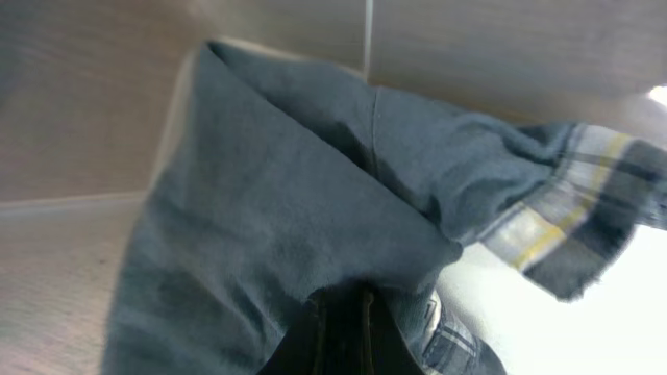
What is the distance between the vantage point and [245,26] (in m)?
0.148

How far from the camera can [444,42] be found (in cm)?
13.2

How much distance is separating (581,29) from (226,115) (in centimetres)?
13.1

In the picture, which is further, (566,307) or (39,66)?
(39,66)

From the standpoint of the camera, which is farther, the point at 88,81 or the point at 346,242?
the point at 88,81

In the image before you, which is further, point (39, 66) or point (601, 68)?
point (39, 66)

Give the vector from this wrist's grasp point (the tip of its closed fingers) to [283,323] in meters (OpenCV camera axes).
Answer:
(-0.015, 0.010, 0.016)

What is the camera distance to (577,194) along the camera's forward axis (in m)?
0.106

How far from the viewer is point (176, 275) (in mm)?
130

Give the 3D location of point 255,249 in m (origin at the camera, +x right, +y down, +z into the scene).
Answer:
(-0.026, 0.022, 0.117)

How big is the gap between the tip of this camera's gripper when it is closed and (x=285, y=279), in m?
0.024

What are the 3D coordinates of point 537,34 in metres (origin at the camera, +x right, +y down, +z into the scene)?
(0.077, -0.056, 0.124)

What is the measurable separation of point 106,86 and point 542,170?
197 millimetres

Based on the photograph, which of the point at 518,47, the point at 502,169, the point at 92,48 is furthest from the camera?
the point at 92,48

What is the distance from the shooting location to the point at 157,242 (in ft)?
0.438

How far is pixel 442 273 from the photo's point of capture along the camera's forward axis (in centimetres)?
13.4

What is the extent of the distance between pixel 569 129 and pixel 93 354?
222 millimetres

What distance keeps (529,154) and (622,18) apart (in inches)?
2.58

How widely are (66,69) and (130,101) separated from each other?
0.139ft

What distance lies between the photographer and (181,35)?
0.534 feet

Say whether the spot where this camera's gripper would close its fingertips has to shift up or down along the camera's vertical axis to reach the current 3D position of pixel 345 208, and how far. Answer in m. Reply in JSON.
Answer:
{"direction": "up", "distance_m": 0.028}

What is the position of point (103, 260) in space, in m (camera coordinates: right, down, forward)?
(-0.110, 0.036, 0.162)

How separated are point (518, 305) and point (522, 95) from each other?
0.081 metres

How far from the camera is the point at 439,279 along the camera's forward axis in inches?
5.28

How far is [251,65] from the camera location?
125 millimetres

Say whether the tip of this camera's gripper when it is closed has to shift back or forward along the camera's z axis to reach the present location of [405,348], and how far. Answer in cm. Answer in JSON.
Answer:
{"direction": "back", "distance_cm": 3.2}

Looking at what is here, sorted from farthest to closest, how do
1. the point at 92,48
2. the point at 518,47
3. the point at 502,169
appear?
the point at 92,48 > the point at 518,47 > the point at 502,169
